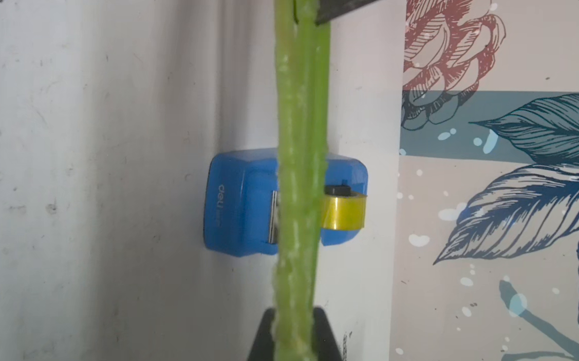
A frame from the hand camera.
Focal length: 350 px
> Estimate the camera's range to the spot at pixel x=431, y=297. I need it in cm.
approximately 51.9 cm
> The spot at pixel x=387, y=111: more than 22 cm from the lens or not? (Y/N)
Y
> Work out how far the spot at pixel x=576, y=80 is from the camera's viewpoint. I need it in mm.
approximately 383 mm
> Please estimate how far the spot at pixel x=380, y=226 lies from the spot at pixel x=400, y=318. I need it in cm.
approximately 18.6 cm
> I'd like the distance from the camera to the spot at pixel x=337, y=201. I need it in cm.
approximately 21.2 cm
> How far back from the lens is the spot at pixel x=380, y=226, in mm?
approximately 435 mm
